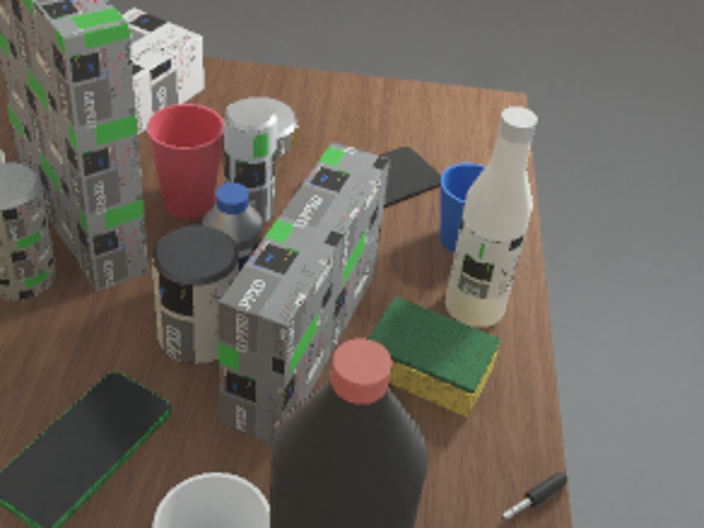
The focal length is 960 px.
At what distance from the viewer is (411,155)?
111.9cm

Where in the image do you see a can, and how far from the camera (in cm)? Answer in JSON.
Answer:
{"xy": [251, 153], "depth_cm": 94.4}

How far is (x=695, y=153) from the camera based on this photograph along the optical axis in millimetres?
2461

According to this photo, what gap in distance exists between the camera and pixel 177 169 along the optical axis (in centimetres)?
96.5

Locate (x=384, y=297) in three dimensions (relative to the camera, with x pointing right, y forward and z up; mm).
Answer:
(32, 961, -33)

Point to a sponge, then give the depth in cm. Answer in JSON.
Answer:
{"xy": [435, 355], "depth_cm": 86.0}

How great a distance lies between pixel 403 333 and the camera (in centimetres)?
87.6

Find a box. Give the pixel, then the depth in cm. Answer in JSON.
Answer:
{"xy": [68, 97], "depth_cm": 78.2}

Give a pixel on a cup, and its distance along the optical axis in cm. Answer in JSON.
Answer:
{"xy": [186, 165], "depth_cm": 95.9}

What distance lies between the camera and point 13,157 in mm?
1070

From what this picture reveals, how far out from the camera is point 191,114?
100.1 cm

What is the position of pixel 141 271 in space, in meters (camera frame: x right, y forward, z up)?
(-0.209, 0.952, -0.006)

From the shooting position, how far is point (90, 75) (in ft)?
2.538

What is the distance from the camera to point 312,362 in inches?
33.00
